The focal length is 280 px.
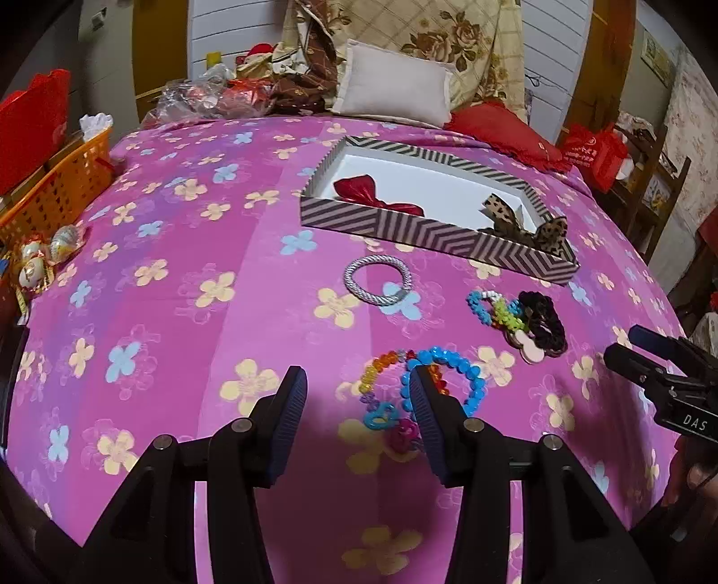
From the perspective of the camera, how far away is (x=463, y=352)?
204mm

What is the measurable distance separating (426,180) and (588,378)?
34.6 cm

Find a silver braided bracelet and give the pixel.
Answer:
(377,285)

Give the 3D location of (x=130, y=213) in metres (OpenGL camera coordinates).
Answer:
(-0.315, 0.122, -0.269)

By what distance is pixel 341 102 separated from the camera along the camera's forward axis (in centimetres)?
73.7

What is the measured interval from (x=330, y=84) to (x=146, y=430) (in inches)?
39.06

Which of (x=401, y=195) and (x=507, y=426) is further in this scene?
(x=401, y=195)

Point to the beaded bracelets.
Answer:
(442,385)

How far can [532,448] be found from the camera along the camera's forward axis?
0.06m

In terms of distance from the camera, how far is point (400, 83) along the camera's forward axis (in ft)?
2.35

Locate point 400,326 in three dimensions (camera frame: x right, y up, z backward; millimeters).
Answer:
(32, -20, -213)

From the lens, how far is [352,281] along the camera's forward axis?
0.23m

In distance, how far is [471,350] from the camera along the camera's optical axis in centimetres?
20.5

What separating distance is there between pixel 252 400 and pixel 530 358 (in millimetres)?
218

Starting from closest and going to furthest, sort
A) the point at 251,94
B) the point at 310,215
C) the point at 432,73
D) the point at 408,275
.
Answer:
the point at 408,275 → the point at 310,215 → the point at 251,94 → the point at 432,73

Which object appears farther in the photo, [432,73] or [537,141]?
[432,73]

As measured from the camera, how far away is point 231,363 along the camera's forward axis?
17.7 cm

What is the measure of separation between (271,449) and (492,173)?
19.10 inches

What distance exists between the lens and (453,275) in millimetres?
259
